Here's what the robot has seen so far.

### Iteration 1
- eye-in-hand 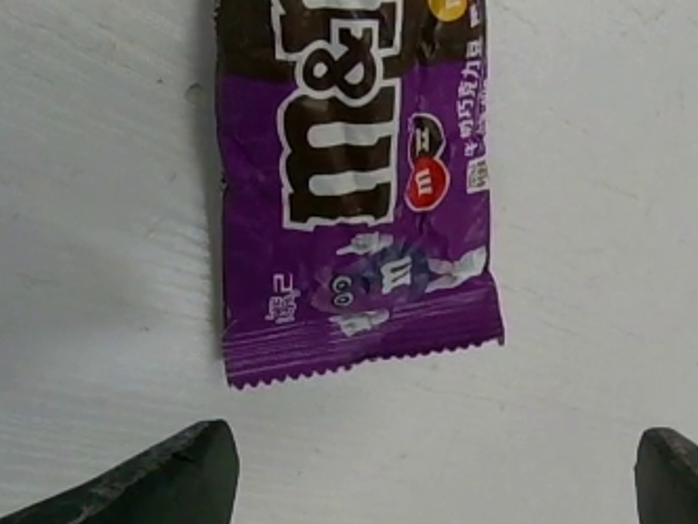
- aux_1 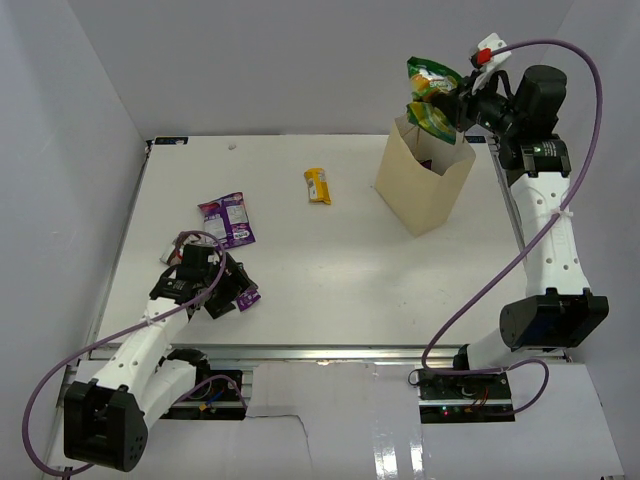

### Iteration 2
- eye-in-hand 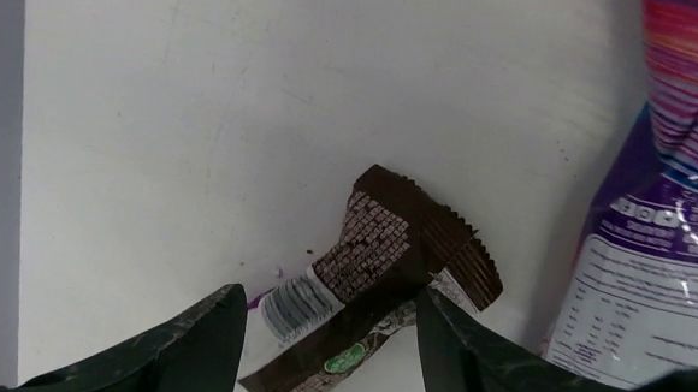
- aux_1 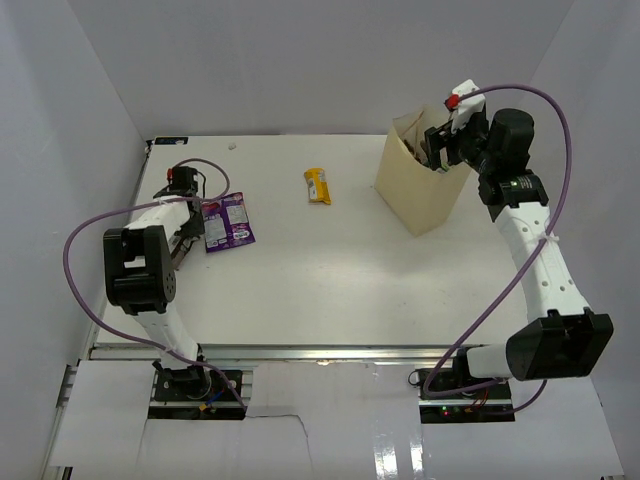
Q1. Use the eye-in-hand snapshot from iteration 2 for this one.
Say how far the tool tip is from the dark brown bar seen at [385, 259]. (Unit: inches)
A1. 0.9 inches

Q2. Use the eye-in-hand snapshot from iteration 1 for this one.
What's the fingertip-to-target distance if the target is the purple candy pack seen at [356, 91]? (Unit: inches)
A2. 2.6 inches

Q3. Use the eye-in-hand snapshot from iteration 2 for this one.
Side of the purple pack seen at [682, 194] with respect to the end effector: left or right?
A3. right

